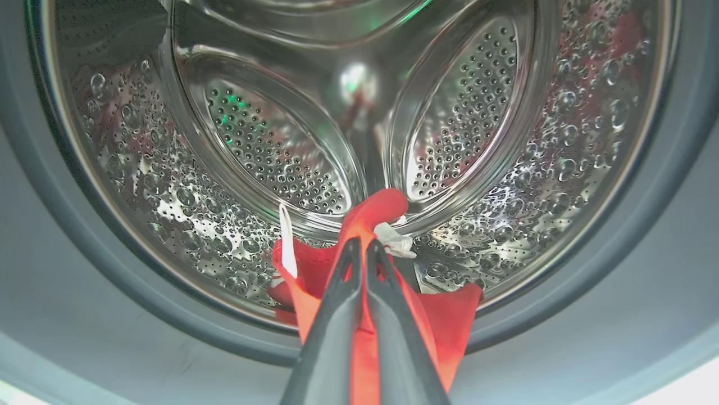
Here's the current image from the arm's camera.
The depth of pixel (85, 234) is 128 mm.
The distance separating pixel (103, 296) and pixel (479, 334) is roughly 206 mm.
Between pixel (272, 330) and pixel (667, 304), the one that comes first in depth is pixel (667, 304).
Pixel (643, 269) lies at roughly 117 mm from the camera.
The z-distance from the camera to pixel (479, 334) is 171 mm.
The camera sees pixel (640, 352) at a depth of 113 mm.
